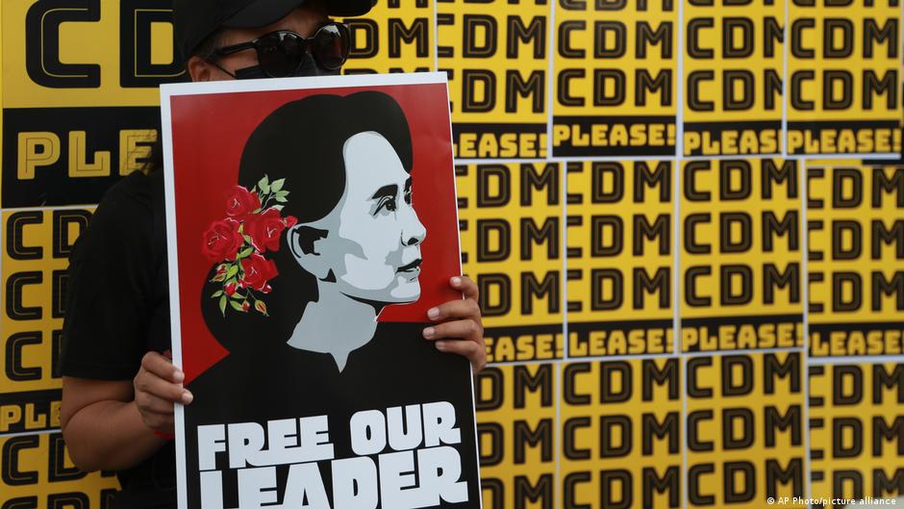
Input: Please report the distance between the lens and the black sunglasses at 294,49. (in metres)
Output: 1.19 metres.
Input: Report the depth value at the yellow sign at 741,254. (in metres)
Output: 1.75 metres.
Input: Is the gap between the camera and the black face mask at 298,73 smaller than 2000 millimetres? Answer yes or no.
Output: Yes.
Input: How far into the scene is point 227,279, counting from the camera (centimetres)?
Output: 113 centimetres.
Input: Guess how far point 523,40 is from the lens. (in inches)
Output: 65 inches.
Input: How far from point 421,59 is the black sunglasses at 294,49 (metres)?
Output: 0.46 metres.
